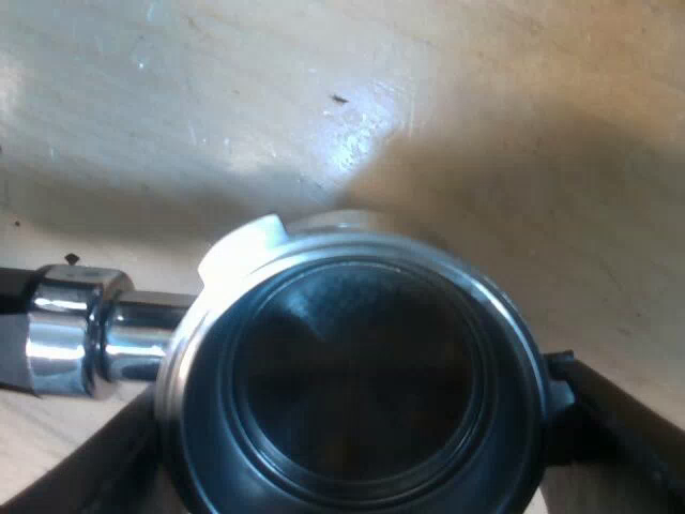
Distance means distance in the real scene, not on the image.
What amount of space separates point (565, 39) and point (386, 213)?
0.202 ft

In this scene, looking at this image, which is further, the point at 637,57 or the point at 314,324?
the point at 637,57

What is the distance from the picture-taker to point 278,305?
117 mm

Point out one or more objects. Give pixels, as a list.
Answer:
- metal holder [352, 267]

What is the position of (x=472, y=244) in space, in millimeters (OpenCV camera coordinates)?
(33, -7, 177)

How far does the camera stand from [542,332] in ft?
0.593

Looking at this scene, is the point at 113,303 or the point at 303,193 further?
the point at 303,193

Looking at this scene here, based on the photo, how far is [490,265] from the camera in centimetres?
17.8

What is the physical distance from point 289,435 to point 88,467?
0.049m

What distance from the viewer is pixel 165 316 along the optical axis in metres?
0.125

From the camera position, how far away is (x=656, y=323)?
17.5cm

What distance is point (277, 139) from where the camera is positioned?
17.8 cm

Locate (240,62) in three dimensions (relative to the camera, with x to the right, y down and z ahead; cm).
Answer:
(-3.0, -5.5, 17.4)

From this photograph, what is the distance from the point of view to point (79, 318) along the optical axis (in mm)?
120

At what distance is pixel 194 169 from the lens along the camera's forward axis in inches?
7.23

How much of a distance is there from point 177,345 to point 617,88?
12.5 centimetres

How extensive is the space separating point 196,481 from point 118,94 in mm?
123

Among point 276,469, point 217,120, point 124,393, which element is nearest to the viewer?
point 276,469
